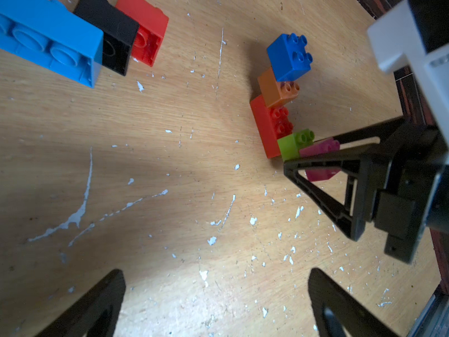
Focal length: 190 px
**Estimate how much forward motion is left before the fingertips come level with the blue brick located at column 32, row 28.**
52 mm

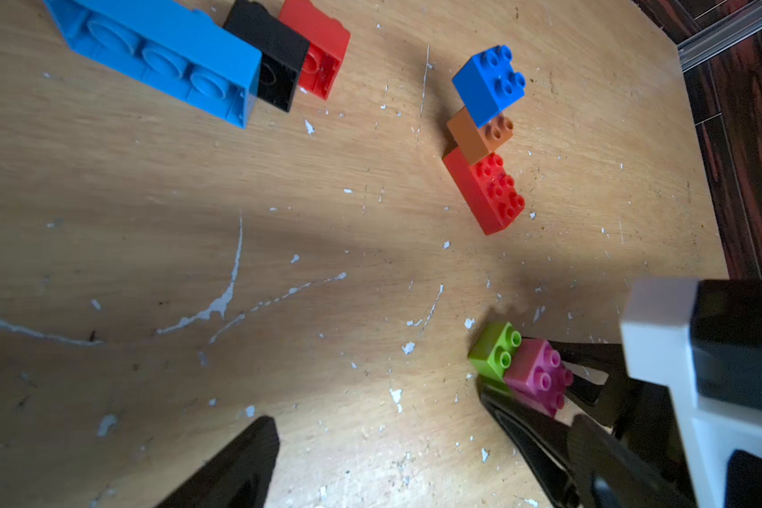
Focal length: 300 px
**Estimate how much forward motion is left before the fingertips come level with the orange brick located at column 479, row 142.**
140 mm

